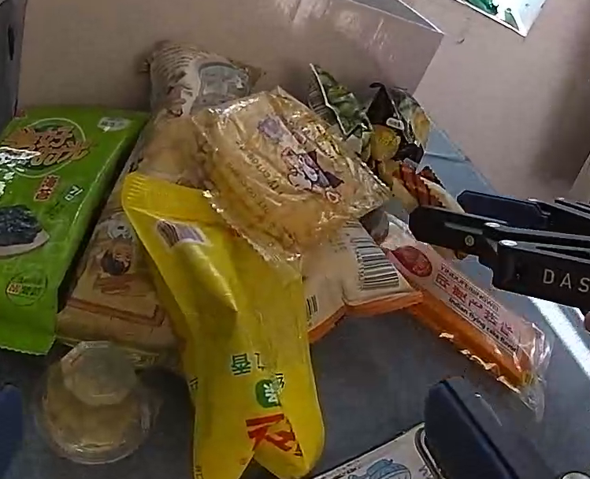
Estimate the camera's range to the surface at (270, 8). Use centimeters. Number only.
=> 27.3
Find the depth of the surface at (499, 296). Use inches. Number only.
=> 13.3
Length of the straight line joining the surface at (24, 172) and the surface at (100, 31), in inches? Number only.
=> 3.8
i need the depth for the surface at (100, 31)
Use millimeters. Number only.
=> 241
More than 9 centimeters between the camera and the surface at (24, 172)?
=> Yes.
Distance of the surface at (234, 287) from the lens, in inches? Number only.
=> 6.5
